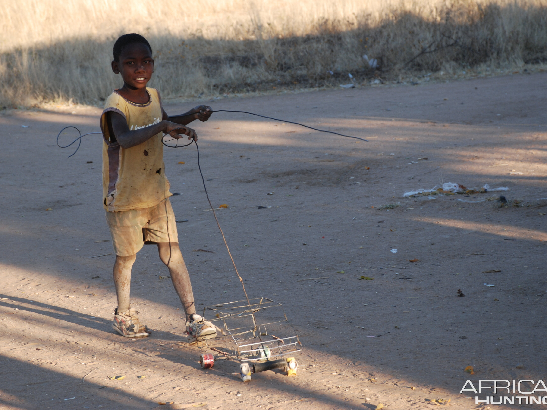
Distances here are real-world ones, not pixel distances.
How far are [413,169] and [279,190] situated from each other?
5.45ft

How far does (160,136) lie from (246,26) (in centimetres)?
1695

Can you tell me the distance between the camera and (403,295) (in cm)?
364

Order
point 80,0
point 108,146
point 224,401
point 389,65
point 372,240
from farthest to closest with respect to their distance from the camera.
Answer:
1. point 80,0
2. point 389,65
3. point 372,240
4. point 108,146
5. point 224,401

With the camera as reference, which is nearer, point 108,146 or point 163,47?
point 108,146

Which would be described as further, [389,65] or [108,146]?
[389,65]

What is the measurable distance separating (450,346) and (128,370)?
67.2 inches

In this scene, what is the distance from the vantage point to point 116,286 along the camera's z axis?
11.0 ft

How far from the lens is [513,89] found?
11.6 m

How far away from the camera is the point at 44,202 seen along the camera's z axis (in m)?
6.55

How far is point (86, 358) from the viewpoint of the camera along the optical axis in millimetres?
3080

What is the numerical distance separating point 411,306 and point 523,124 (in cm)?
612

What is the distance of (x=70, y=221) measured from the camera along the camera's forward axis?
5.81 m

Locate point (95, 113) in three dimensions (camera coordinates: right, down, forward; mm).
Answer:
(-3944, -2022, 12259)

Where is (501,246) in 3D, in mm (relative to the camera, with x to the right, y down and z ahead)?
(1780, 326, 4305)

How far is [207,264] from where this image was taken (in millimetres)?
4462

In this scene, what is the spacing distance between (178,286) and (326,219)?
237cm

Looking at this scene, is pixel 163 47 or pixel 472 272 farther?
pixel 163 47

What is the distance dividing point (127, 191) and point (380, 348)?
1.65 m

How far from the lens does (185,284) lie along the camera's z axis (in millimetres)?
3267

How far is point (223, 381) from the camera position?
2772 mm

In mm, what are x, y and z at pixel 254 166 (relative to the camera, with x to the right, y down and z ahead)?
(-256, -529, 7610)

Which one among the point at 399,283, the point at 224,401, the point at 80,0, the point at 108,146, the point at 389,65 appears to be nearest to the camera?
the point at 224,401
